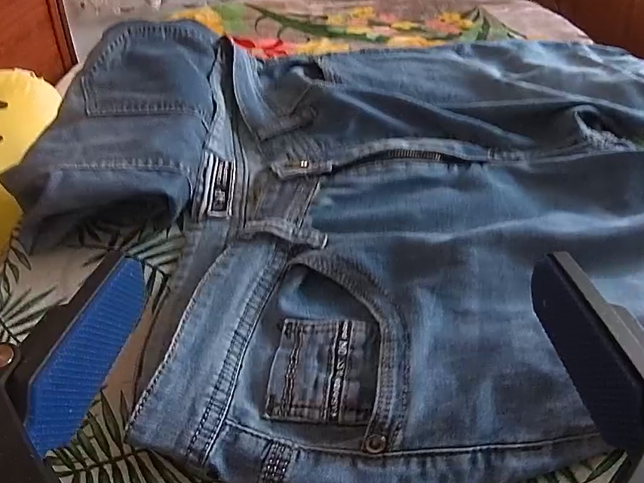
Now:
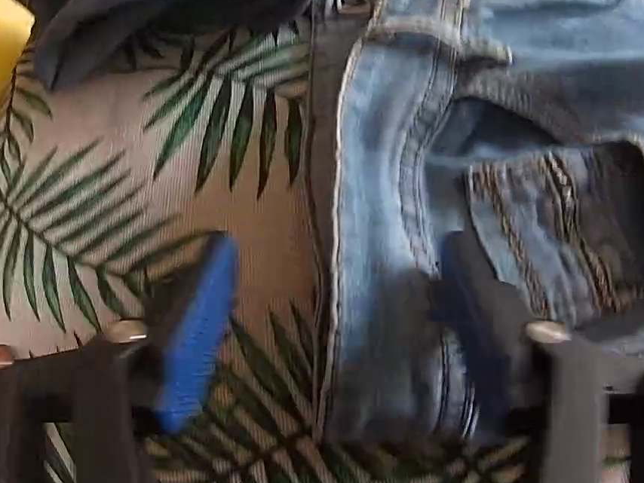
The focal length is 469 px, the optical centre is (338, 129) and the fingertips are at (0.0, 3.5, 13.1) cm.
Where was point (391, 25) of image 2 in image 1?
[250, 225]
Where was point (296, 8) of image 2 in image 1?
[171, 217]
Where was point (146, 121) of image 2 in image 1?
[82, 280]
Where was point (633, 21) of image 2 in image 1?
[466, 192]
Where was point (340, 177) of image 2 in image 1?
[178, 330]
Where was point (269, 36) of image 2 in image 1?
[164, 231]
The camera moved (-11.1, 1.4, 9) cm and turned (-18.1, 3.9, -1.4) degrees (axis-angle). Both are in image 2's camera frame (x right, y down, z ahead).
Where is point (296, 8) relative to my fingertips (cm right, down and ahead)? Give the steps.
Match in image 1: (171, 217)
Lens distortion: too large to triangulate
Depth by eye ≈ 19.3 cm
Right of the camera = (x − centre x) × depth ÷ focal length = (296 − 338) × 19.3 ÷ 469 = -1.7 cm
Down from the camera = (y − centre y) × depth ÷ focal length = (8 − 129) × 19.3 ÷ 469 = -5.0 cm
From the fingertips = (right, down, depth) − fingertips = (-1.7, -5.0, 19.3) − (0.0, 3.5, 13.1) = (-1.7, -8.5, 6.2) cm
Between the fingers? no
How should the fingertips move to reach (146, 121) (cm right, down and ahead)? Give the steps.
Match in image 1: (82, 280)
Lens distortion: too large to triangulate
Depth by eye ≈ 17.9 cm
Right of the camera ≈ -7.8 cm
Down from the camera ≈ -0.3 cm
From the fingertips = (right, down, depth) − fingertips = (-7.8, -0.3, 17.9) − (0.0, 3.5, 13.1) = (-7.8, -3.8, 4.8) cm
Between the fingers? no
